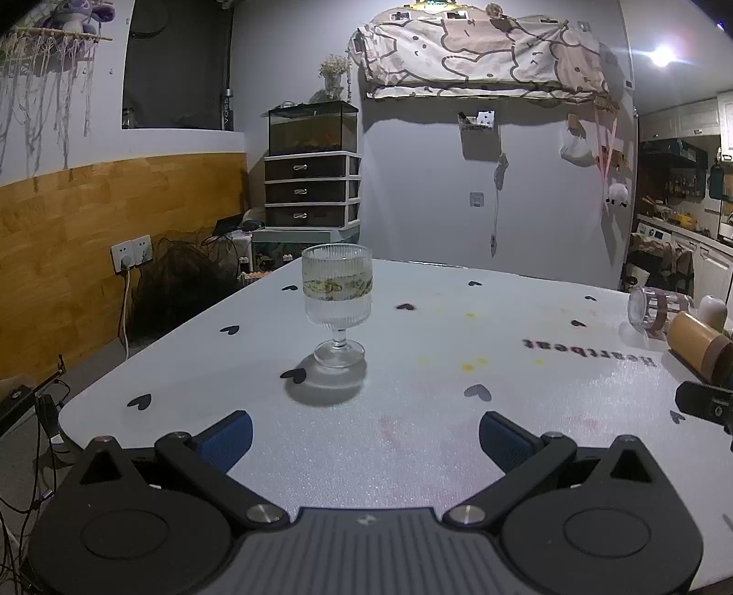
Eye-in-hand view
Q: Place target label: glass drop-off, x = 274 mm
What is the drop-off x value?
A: The drop-off x value is 274 mm.
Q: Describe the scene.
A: A black gripper with two open fingers reaches over a white table decorated with dark hearts and the word "Heartbeat". A ribbed stemmed glass stands on the table, and other containers lie on their sides at the right. Behind it are a drawer unit with a tank on top, a patterned cloth on the wall and a kitchen area.
Q: So how much further back is the white table at (412, 412) than the surface at (309, 488), then? Use inches. Reply in plain English.
A: Estimated 3.2 in.
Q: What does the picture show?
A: A robot gripper facing a white table in a room, with a stemmed glass and a few other items on the table.
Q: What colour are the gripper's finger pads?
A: Dark blue
